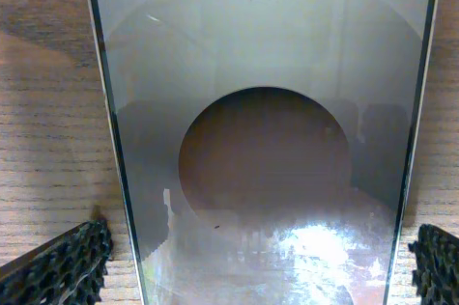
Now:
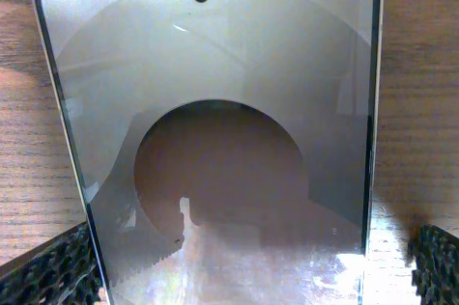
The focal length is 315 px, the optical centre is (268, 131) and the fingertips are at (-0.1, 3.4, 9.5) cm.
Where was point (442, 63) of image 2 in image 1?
out of view
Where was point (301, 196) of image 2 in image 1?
[343, 182]
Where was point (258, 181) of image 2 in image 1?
[305, 167]
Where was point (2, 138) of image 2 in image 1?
[30, 120]
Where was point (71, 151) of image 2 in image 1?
[112, 132]
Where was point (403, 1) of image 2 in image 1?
out of view
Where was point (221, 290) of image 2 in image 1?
[257, 274]
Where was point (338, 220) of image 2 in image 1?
[376, 205]
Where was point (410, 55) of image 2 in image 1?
[447, 51]
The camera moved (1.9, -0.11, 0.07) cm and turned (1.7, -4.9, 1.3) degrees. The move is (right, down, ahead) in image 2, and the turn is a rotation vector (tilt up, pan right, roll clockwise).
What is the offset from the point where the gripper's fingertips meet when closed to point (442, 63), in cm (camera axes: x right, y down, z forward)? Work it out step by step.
Match in image 1: out of view, so can't triangulate
Depth ≈ 8.1 cm
Right of the camera = (x - centre x) · depth / focal length = (442 - 268) · 8.1 / 315 = 4.5 cm
Down from the camera = (y - centre y) · depth / focal length = (63 - 131) · 8.1 / 315 = -1.7 cm
From the fingertips = (right, down, depth) - fingertips = (4.5, -1.7, 8.1) - (-0.1, 3.4, 9.5) = (4.6, -5.1, -1.4) cm
Between the fingers? no
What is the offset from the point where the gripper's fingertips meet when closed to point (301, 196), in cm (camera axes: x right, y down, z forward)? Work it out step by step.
Match in image 1: (343, 182)
Lens distortion: small
Corrected for the turn = (343, 182) rotated by (-1.7, 4.9, -1.3) degrees = (374, 191)
Disparity in x = 374 - 301 = 73 px
Pixels from centre = 374 - 268 = 106 px
Depth = (focal length · move right - pixels from centre · move ahead) / disparity = (315 · 1.9 - 106 · 0.07) / 73 = (598.5 - 7.42) / 73 = 591.08 / 73 = 8.1 cm
Right of the camera = (x - centre x) · depth / focal length = (301 - 268) · 8.1 / 315 = 0.8 cm
Down from the camera = (y - centre y) · depth / focal length = (196 - 131) · 8.1 / 315 = 1.7 cm
From the fingertips = (right, down, depth) - fingertips = (0.8, 1.7, 8.1) - (-0.1, 3.4, 9.5) = (0.9, -1.7, -1.4) cm
Between the fingers? no
